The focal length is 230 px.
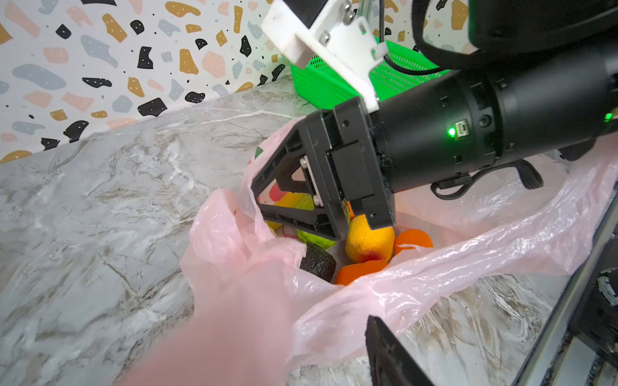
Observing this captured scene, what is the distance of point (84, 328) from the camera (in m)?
0.249

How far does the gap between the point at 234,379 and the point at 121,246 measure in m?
0.253

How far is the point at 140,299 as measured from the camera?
0.272 meters

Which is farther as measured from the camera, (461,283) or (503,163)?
(461,283)

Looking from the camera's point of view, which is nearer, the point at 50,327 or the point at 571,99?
the point at 571,99

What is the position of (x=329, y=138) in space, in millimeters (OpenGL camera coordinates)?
(10, 26, -119)

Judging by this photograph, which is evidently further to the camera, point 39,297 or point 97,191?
point 97,191

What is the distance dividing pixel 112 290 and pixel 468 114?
1.271 ft

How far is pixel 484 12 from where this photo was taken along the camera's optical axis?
0.324 ft

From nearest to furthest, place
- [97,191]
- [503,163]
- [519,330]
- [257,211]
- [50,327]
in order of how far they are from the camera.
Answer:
1. [503,163]
2. [257,211]
3. [50,327]
4. [519,330]
5. [97,191]

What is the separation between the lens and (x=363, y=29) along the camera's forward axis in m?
0.144

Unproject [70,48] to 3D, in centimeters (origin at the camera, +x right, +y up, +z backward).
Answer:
(-41.9, 23.8, -40.2)

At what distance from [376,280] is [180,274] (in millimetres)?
253

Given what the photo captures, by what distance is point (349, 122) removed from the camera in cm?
11.3

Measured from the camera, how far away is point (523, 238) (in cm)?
17.3

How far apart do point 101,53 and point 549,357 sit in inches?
31.57

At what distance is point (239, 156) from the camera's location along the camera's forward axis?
1.455 ft

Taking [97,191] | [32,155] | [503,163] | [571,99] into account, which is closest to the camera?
[571,99]

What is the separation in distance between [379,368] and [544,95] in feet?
0.415

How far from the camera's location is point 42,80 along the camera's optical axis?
400mm

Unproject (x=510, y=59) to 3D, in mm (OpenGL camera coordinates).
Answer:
(93, 58, -111)

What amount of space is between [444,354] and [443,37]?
705mm

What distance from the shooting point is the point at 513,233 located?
0.564ft
